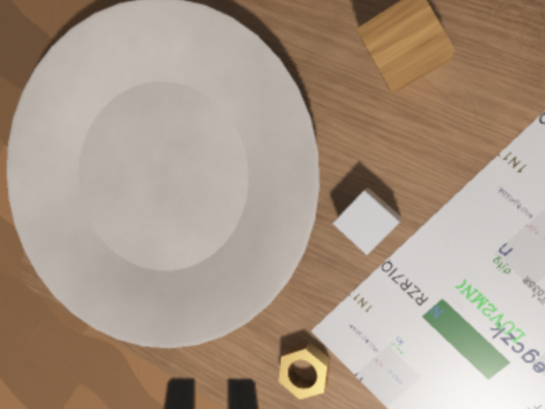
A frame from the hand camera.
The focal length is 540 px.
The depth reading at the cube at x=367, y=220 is 0.278 metres.
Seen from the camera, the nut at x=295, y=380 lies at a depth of 0.311 metres.
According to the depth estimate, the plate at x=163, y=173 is 0.326 metres from the camera.
